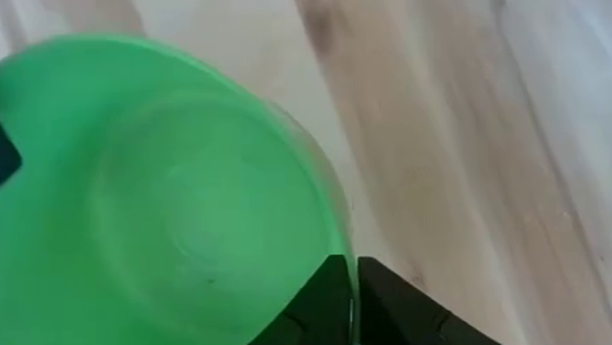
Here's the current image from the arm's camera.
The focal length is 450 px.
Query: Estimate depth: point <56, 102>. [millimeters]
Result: Approximately 125mm.
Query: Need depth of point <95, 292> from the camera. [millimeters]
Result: Roughly 149mm from the viewpoint.
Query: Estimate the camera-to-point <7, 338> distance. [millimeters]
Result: Somewhere near 130mm.
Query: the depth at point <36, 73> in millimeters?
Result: Roughly 116mm.
